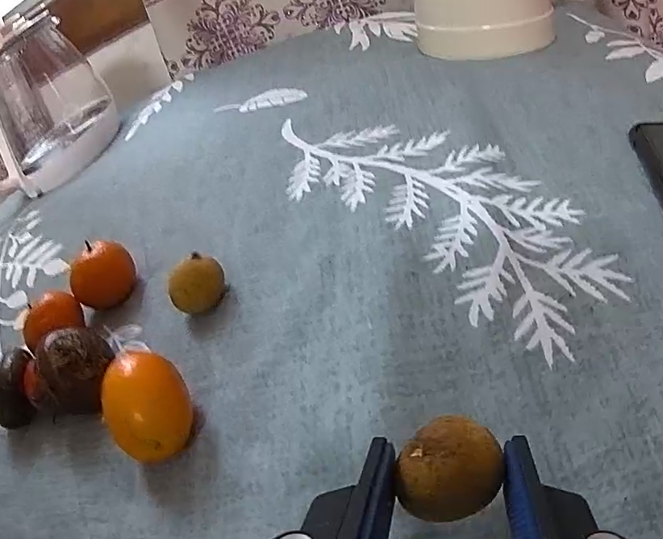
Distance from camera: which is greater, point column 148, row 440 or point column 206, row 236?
point column 206, row 236

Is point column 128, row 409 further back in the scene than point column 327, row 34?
nope

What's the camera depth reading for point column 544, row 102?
11.1 inches

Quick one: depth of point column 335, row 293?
8.3 inches

